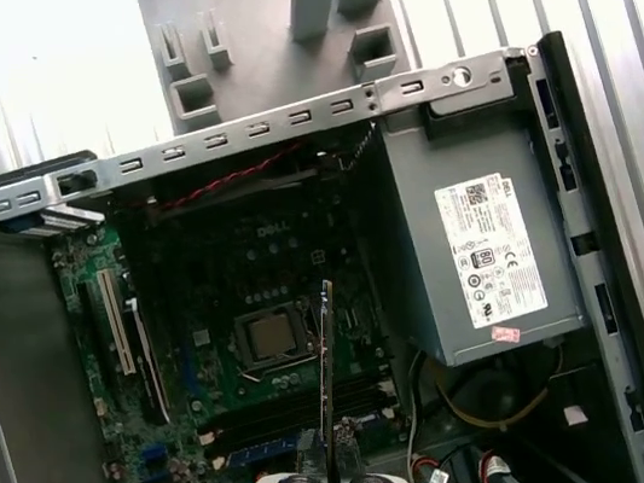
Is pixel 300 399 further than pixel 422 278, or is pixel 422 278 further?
pixel 300 399

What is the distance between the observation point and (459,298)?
26.0 cm

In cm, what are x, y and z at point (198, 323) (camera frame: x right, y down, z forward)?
(-10.1, 6.7, 38.7)

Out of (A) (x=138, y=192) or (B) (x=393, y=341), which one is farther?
(B) (x=393, y=341)

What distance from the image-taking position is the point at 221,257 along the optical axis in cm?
39.1

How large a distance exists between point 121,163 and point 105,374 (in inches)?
8.49

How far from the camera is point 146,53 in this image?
0.409 metres

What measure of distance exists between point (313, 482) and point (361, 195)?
274 millimetres

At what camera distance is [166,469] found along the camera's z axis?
0.374 meters

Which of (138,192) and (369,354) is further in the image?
(369,354)

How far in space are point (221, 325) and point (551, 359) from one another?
0.249 meters

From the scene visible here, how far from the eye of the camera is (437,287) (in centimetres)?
25.9

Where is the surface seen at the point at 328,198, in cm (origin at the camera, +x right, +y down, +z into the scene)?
(0.5, -3.5, 40.1)

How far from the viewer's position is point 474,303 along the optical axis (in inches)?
10.24

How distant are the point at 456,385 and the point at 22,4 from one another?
49.6 cm

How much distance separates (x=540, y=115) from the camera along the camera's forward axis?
0.846ft

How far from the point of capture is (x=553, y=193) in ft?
0.857

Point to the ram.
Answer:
[324,354]
